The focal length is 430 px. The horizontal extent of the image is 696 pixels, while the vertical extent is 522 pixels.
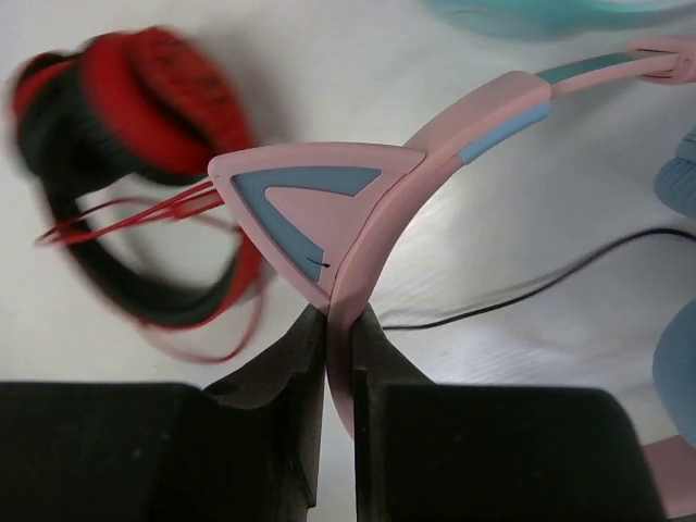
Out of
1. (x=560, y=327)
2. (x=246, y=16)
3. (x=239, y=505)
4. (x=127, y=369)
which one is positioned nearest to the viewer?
(x=239, y=505)

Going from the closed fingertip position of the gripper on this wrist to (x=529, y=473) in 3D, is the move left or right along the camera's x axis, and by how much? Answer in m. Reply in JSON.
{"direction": "right", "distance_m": 0.018}

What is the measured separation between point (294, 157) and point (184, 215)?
0.476 feet

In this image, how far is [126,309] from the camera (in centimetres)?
30.1

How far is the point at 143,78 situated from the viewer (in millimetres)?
205

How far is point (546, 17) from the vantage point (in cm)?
20.3

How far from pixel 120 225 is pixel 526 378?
25.1cm

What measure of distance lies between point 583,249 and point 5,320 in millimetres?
516

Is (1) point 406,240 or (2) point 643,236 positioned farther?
(1) point 406,240

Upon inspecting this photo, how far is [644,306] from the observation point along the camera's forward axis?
21.7 cm

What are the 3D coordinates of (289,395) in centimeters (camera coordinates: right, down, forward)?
(-1.1, 2.3, 7.0)

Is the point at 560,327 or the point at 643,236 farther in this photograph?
the point at 560,327

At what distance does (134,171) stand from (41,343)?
295 millimetres

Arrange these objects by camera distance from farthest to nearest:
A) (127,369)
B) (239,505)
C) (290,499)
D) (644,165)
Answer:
(127,369) > (644,165) > (290,499) > (239,505)

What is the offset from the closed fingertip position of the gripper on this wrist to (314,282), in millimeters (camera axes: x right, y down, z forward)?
(-7, -12, -25)

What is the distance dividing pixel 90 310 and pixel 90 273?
3.60 inches

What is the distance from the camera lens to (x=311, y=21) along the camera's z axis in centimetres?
24.5

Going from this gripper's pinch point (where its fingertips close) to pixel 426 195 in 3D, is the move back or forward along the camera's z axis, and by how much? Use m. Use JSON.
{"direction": "back", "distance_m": 0.038}

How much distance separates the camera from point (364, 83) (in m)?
0.242

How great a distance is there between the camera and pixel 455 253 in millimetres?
246

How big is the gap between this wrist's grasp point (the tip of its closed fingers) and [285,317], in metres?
0.158

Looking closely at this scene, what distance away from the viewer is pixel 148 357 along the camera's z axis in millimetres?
360

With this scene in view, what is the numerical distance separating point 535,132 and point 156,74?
0.623ft

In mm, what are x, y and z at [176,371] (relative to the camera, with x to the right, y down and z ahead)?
(-150, 94, 351)

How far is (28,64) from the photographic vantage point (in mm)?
241

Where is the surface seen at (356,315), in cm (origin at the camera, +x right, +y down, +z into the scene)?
(0.0, 1.7, 12.3)
